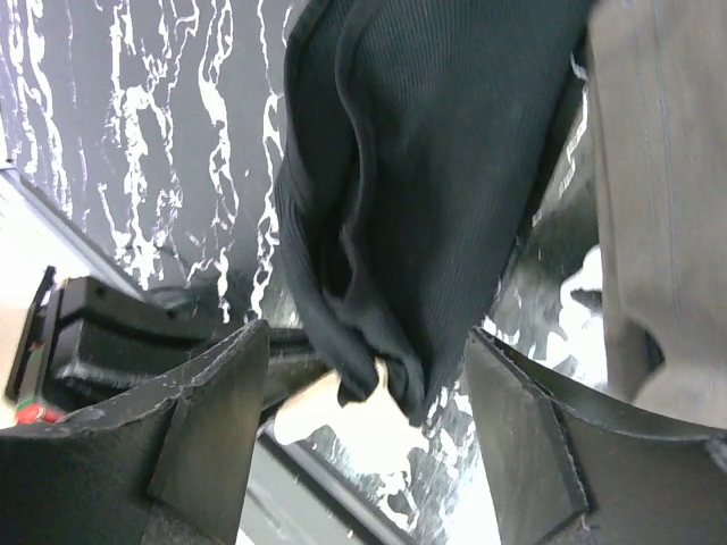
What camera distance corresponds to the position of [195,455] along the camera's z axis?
0.088 meters

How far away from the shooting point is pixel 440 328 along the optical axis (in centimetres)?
18.4

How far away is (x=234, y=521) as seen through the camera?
11.3 cm

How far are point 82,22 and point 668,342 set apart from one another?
1.253ft

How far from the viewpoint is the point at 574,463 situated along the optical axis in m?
0.069

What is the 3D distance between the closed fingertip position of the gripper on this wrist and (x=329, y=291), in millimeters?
29

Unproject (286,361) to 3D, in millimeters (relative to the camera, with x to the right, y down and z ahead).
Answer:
(-38, 39, 208)

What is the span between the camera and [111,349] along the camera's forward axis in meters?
0.168

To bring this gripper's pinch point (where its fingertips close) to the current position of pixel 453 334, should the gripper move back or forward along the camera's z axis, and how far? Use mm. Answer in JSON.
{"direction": "forward", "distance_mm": 35}

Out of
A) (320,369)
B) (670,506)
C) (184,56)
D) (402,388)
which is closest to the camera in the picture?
(670,506)

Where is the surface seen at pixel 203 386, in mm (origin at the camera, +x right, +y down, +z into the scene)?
(-34, 23, 92)

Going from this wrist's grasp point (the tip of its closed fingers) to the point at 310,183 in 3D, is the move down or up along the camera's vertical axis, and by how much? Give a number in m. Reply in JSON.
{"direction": "up", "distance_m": 0.053}

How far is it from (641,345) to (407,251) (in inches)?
3.47

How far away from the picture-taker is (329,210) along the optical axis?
0.568 feet

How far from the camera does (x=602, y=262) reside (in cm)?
15.1

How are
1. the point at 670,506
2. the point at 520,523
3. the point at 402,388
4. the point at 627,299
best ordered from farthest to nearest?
the point at 402,388 → the point at 627,299 → the point at 520,523 → the point at 670,506

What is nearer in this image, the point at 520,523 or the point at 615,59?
the point at 520,523

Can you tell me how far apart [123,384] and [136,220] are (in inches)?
8.30

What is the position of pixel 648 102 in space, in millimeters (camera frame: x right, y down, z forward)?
(84, -52, 132)

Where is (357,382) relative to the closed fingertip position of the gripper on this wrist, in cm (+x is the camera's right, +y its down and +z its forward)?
(-0.3, 2.7, 4.7)

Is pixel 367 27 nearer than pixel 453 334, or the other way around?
pixel 367 27

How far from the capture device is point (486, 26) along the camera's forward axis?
145mm

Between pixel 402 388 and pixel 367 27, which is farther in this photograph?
pixel 402 388

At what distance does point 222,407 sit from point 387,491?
188 mm

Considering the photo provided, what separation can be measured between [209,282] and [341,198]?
164mm

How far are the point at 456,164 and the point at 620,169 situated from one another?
2.10 inches

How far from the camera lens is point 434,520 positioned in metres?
0.243
